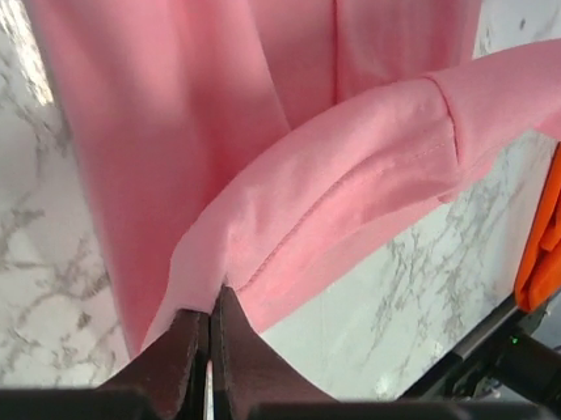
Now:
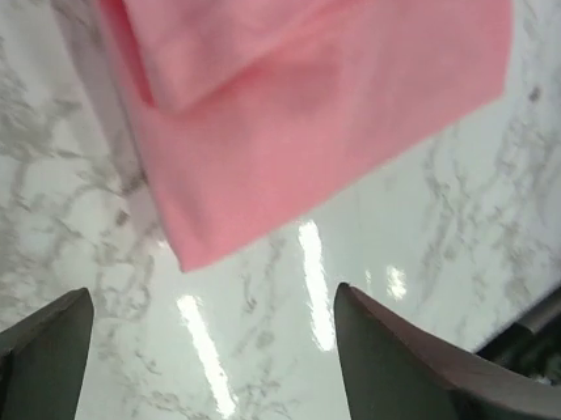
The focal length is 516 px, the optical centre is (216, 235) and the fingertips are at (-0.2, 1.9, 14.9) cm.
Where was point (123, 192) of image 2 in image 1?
[86, 295]
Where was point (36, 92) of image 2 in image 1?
out of view
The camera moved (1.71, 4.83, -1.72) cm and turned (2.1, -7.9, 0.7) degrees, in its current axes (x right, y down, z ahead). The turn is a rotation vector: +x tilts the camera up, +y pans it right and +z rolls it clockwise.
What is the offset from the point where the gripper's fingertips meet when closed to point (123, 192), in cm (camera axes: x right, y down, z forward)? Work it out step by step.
In image 1: (86, 295)
Lens distortion: small
Without the rotation = (86, 295) rotated by (-2.1, 7.9, -0.7) degrees = (160, 314)
Disparity in y = 314 - 192 = 122 px
Pixels from centre = 314 - 235 = 79 px
Depth = (focal length * move down - pixels from centre * move ahead) / disparity = (516 * 4.83 - 79 * (-1.72)) / 122 = (2492.28 - (-135.88)) / 122 = 2628.16 / 122 = 21.5 cm
Right of the camera = (x - centre x) * depth / focal length = (123 - 216) * 21.5 / 516 = -3.9 cm
Down from the camera = (y - centre y) * depth / focal length = (192 - 235) * 21.5 / 516 = -1.8 cm
From the fingertips = (right, down, depth) - fingertips = (-3.9, -1.8, 21.5) - (-0.2, 1.9, 14.9) = (-3.7, -3.7, 6.6) cm
Is that point where the fingertips would close? no
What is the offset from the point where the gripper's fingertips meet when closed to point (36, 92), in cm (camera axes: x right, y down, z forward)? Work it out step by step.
In image 1: out of view, so can't triangulate
Depth by eye: about 18.2 cm
Right of the camera = (x - centre x) * depth / focal length = (36 - 216) * 18.2 / 516 = -6.3 cm
Down from the camera = (y - centre y) * depth / focal length = (92 - 235) * 18.2 / 516 = -5.0 cm
From the fingertips = (right, down, depth) - fingertips = (-6.3, -5.0, 18.2) - (-0.2, 1.9, 14.9) = (-6.1, -6.9, 3.3) cm
Is that point where the fingertips would close? no
